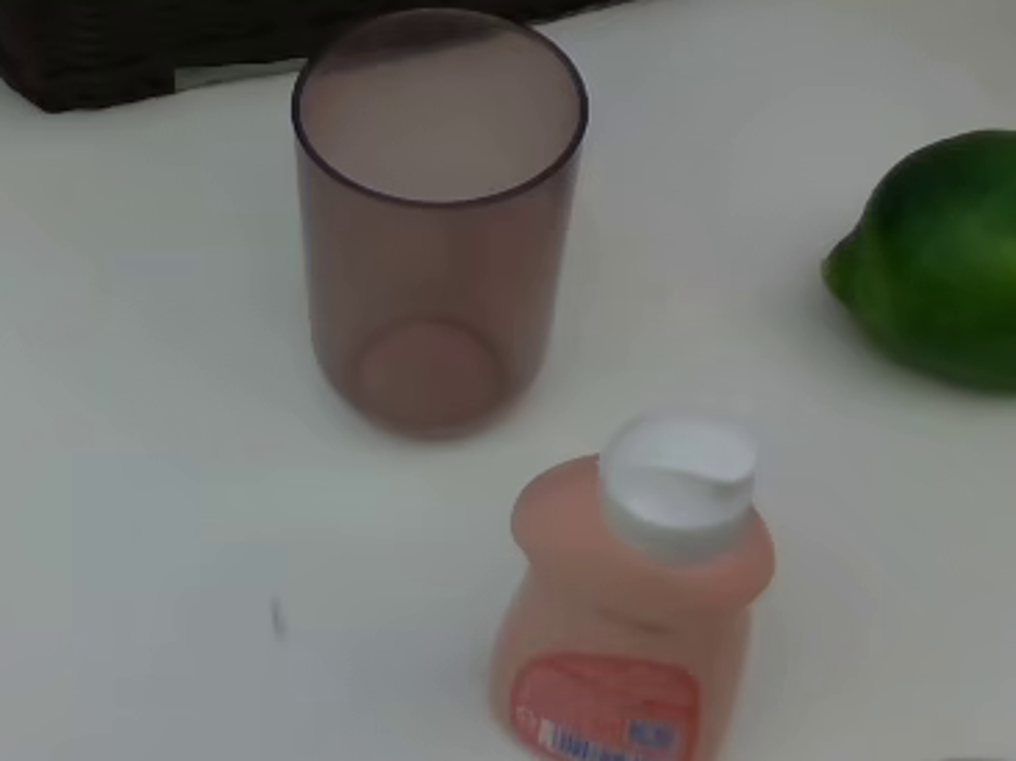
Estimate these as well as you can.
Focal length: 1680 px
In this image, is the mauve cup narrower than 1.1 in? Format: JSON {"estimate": false}
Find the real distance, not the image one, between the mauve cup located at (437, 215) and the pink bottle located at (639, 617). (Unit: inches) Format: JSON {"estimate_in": 4.0}
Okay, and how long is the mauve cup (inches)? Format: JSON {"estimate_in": 4.5}
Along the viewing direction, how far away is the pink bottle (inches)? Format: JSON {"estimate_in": 13.0}
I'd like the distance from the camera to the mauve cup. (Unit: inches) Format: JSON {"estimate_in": 14.7}
